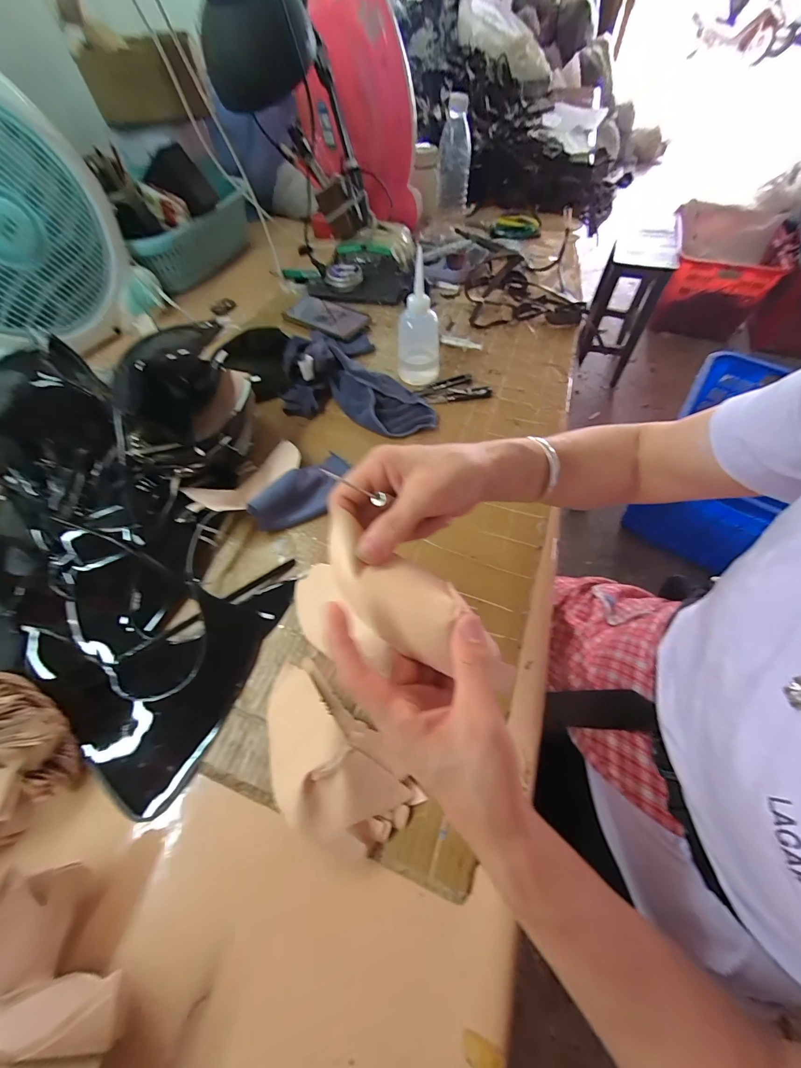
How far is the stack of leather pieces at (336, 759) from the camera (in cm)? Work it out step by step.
Edges: (274, 683), (404, 827)
Real size: about 16.4 cm
Size in pixels = sqrt((404 - 274)^2 + (827 - 683)^2) = 194 px
Focal length: about 370 px
Distance = focal length * real size / size in pixels = 370 * 16.4 / 194 = 31.3 cm
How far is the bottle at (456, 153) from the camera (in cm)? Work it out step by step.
Edges: (456, 92), (453, 215)
Real size: about 24.7 cm
Size in pixels = sqrt((456 - 453)^2 + (215 - 92)^2) = 123 px
Distance = focal length * real size / size in pixels = 370 * 24.7 / 123 = 74.3 cm
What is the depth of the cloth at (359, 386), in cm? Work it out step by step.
Edges: (286, 374), (434, 410)
Real size: about 22.7 cm
Size in pixels = sqrt((434 - 286)^2 + (410 - 374)^2) = 152 px
Distance = focal length * real size / size in pixels = 370 * 22.7 / 152 = 55.3 cm
